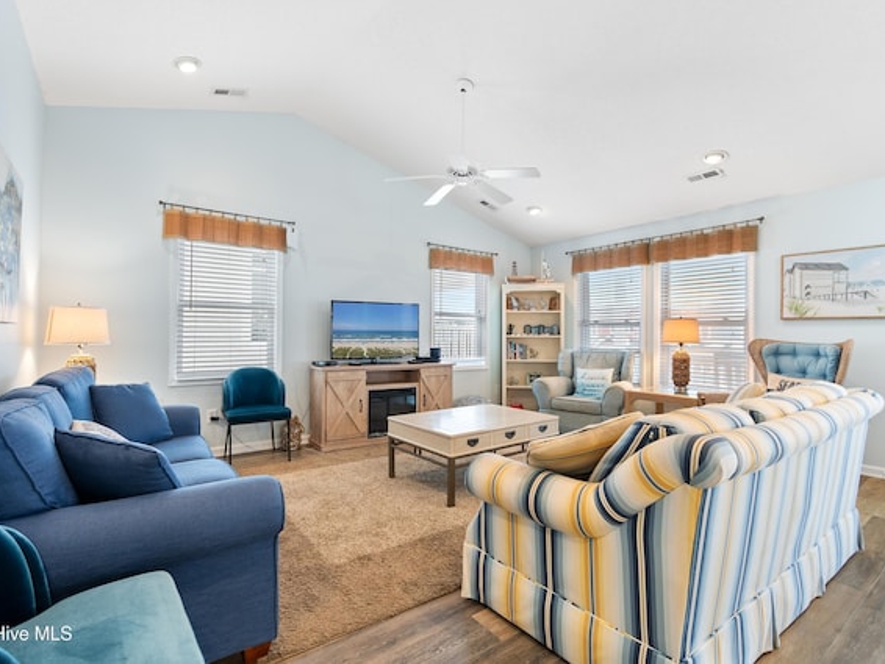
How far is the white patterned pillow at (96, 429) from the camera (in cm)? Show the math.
Edge pixels: (70, 428), (126, 439)
True span ≈ 24.4 cm
Span in pixels = √((126 − 70)² + (439 − 428)²) = 57 px
Focal length ≈ 470 px
Depth = focal length × true span ÷ span in pixels = 470 × 24.4 ÷ 57 = 201.2 cm
